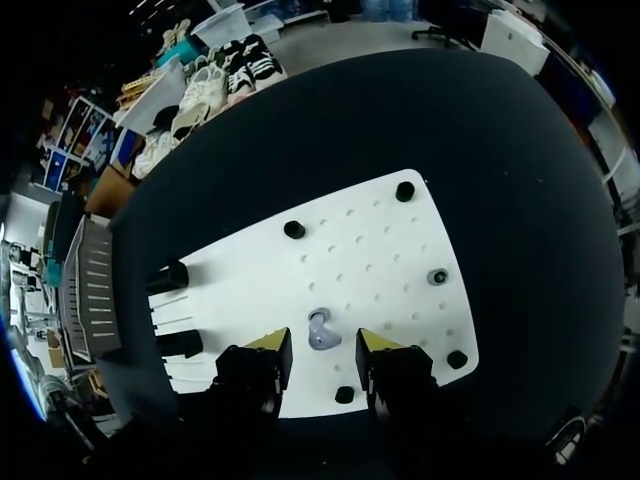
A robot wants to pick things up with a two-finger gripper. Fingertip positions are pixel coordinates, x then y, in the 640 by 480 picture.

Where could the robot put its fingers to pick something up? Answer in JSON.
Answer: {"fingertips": [[307, 345], [343, 304]]}

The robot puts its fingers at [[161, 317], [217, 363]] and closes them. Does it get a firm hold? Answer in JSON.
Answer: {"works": true}

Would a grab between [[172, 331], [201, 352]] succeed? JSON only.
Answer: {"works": false, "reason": "too_narrow"}

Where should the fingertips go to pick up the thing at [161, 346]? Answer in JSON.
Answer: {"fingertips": [[180, 318], [191, 364]]}

